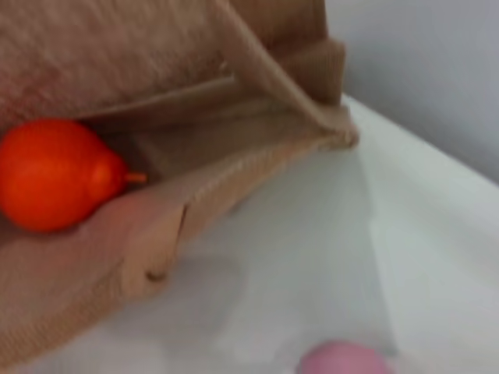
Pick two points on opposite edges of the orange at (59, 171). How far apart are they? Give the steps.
Actual span ≈ 7.3 cm
Opposite edges: (28, 123), (87, 216)
Span in the image = √((87 − 28)² + (216 − 123)²) = 110 px
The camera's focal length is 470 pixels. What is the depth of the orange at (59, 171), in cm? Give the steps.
Distance = focal length × actual span / span in the image = 470 × 7.3 / 110 = 31.2 cm
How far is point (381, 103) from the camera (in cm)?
43.5
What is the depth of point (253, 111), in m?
0.378
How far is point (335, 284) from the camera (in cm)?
30.7
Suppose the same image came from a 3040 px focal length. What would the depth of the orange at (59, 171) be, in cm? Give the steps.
Distance = focal length × actual span / span in the image = 3040 × 7.3 / 110 = 201.7 cm
